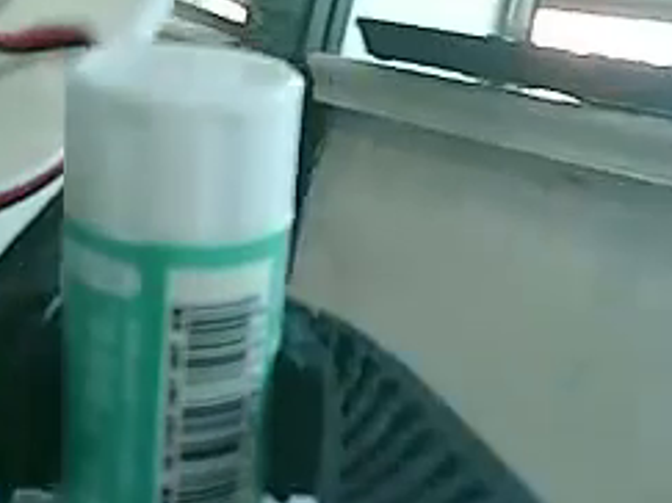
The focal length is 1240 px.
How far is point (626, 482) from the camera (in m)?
0.59
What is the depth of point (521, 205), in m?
0.68
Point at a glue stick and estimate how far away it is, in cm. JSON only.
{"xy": [181, 128], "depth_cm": 10.9}
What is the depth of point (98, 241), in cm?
11.4
